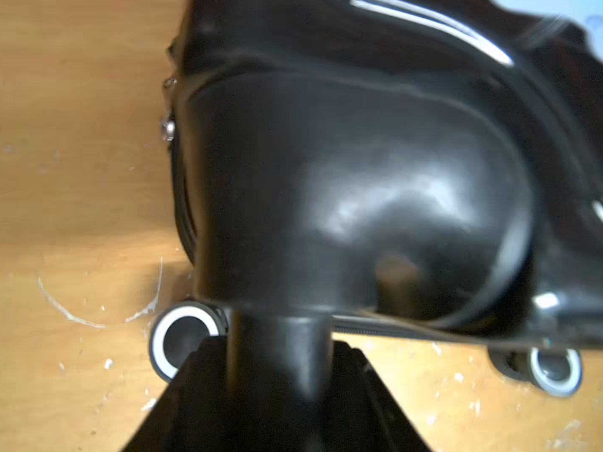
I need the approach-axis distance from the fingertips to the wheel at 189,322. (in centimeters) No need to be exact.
8
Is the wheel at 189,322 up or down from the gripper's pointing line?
down
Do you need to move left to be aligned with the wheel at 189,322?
yes
